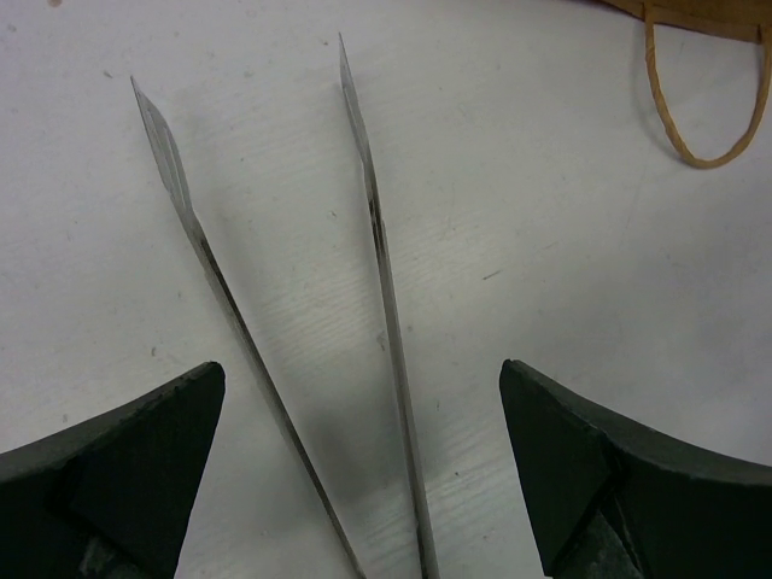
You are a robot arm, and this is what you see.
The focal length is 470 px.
Operator: What's the fingertip-to-target distance if the target is the bag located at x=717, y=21?
(A) 664 mm
(B) 442 mm
(C) 998 mm
(D) 294 mm
Robot: (D)
